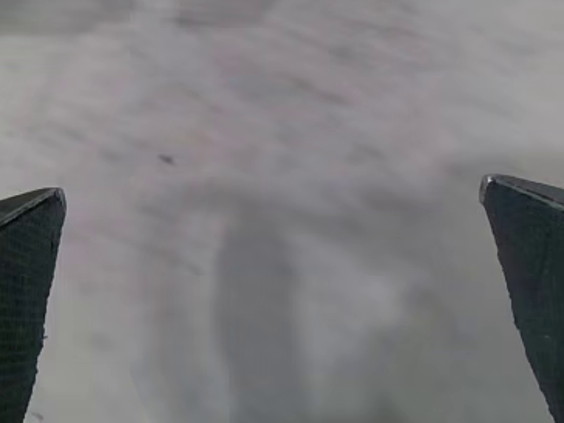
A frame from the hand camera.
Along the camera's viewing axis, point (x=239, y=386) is 16.5cm out.
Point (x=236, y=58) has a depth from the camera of 21.3cm.
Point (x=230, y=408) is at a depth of 16.3cm.
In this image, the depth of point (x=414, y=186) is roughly 19.7cm.
